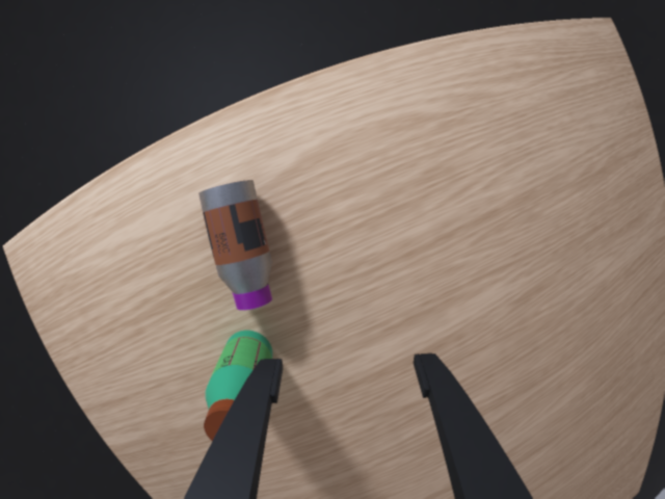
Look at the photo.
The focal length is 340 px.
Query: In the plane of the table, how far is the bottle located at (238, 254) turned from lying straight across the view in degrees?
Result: about 78°
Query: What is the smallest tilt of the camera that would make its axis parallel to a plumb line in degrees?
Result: about 10°
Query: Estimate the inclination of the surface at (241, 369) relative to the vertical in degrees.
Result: about 1°
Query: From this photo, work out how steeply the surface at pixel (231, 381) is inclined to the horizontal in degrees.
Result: about 69°
